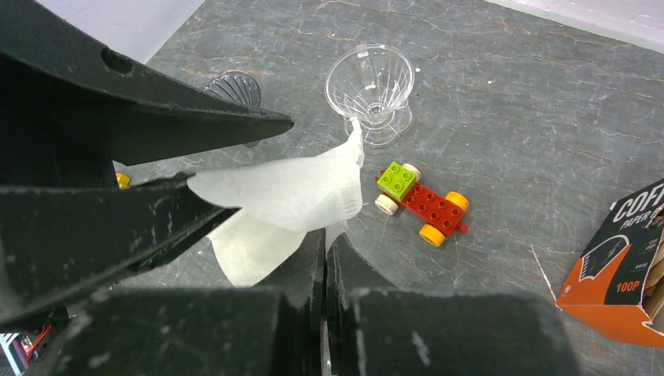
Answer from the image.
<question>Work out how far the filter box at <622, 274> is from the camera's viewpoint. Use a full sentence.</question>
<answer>The camera is separated from the filter box at <622, 274> by 24.8 cm.</answer>
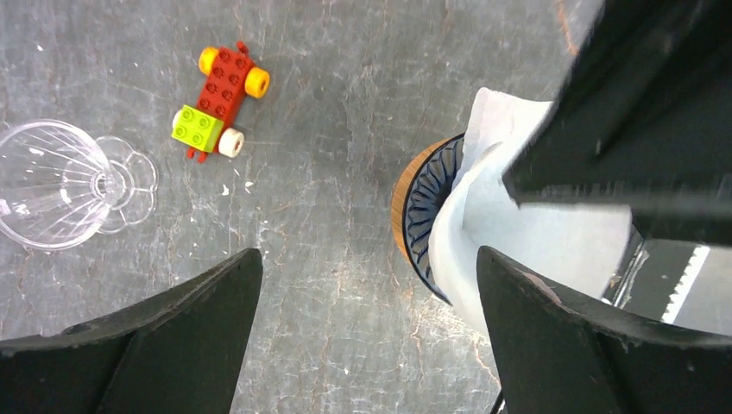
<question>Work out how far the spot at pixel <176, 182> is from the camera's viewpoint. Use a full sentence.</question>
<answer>The camera is separated from the spot at pixel <176, 182> by 38.2 cm.</answer>
